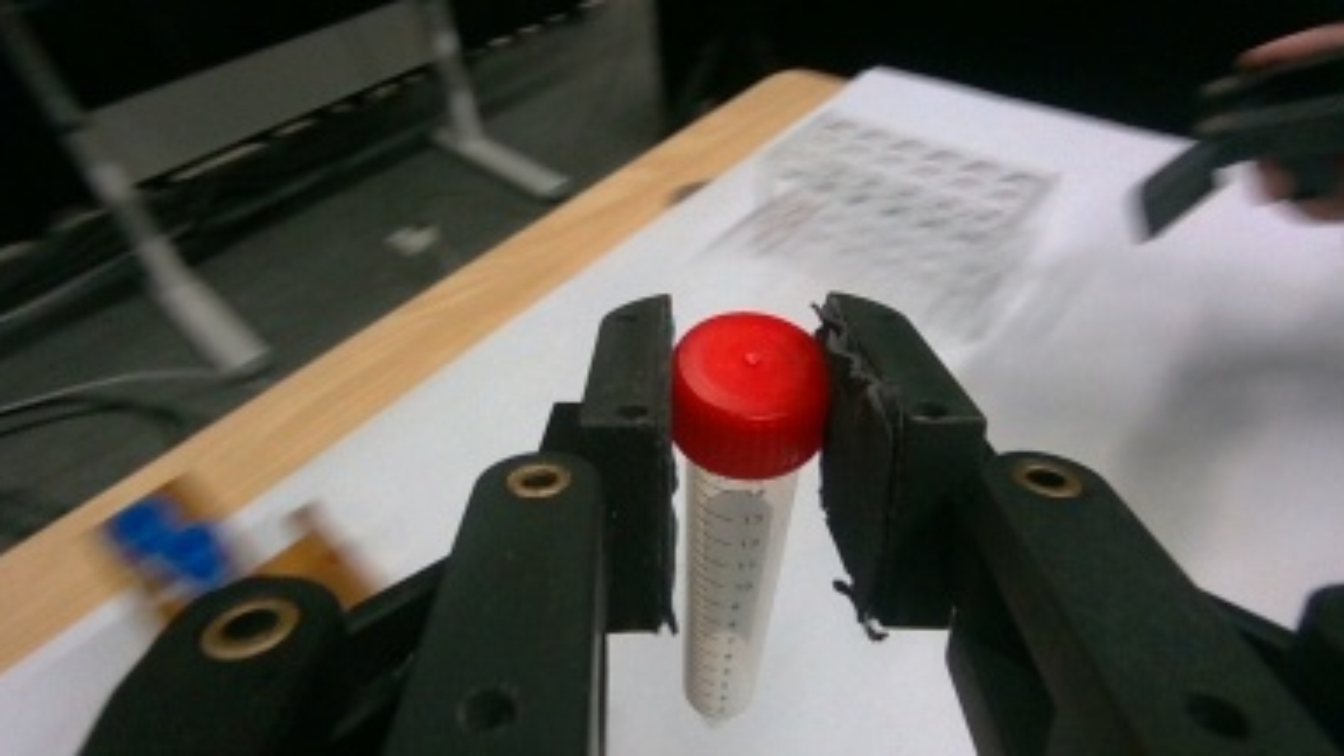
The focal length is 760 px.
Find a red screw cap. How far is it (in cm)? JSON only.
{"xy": [750, 383], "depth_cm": 9.4}
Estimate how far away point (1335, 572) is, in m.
0.324
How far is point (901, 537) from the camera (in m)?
0.077
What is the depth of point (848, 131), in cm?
49.5
